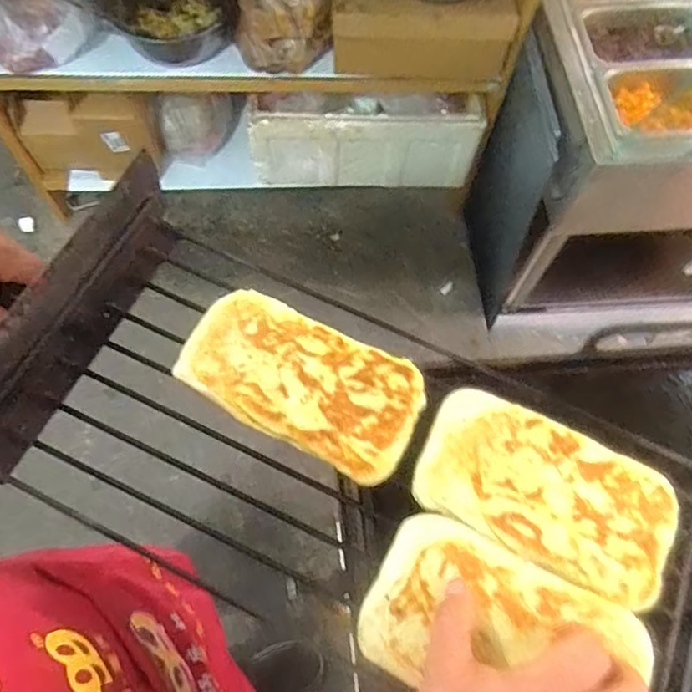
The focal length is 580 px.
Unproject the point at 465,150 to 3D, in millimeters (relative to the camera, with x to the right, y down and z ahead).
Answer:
(285, -463, 1368)

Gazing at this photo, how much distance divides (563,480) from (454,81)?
102.5cm

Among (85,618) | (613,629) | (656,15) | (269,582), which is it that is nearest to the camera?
(613,629)

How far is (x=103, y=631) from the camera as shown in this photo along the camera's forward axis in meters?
0.421

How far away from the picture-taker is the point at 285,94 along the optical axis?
1242mm

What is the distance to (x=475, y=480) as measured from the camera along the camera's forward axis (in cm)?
39.9

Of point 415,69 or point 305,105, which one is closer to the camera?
point 415,69

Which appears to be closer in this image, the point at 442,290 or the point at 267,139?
the point at 267,139

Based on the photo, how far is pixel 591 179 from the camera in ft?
3.364

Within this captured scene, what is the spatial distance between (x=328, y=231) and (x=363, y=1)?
2.063ft

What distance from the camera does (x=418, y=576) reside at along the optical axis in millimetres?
372

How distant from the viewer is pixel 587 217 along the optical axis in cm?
114.2

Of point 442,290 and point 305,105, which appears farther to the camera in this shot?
point 442,290

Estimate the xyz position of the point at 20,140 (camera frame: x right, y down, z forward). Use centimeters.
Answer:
(-74.2, -46.8, 131.4)

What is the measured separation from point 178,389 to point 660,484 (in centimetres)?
122.6

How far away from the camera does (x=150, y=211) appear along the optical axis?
480mm

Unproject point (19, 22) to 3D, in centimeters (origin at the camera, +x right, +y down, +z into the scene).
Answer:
(-61.6, -61.1, 108.6)

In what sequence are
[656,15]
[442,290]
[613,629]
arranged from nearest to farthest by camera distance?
[613,629] < [656,15] < [442,290]

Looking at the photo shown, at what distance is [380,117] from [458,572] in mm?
1091

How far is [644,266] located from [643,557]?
1149mm

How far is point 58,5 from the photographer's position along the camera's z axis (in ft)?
3.325

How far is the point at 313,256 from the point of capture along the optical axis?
5.252 feet

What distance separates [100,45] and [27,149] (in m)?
0.359
